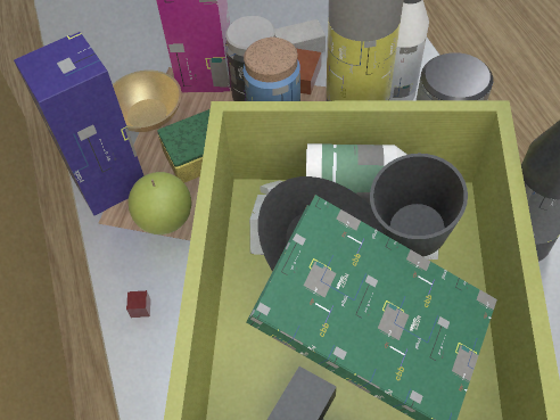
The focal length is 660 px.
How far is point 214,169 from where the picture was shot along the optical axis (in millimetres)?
639

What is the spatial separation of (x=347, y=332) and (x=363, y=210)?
0.530 ft

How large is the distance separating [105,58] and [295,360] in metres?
0.519

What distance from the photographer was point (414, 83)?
2.673 ft

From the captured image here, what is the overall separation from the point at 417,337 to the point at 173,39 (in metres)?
0.470

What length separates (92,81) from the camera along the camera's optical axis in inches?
24.47

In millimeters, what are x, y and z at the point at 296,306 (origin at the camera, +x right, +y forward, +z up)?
(13, 511, -75)

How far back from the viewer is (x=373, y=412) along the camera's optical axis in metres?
0.615

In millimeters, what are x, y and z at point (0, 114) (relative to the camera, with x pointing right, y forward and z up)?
(-716, 1646, 246)

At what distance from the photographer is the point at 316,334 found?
506mm

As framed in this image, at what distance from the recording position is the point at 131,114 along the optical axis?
84.4 centimetres

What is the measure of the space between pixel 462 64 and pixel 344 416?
0.387 m

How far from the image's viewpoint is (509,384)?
591 millimetres

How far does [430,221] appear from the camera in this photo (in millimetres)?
630
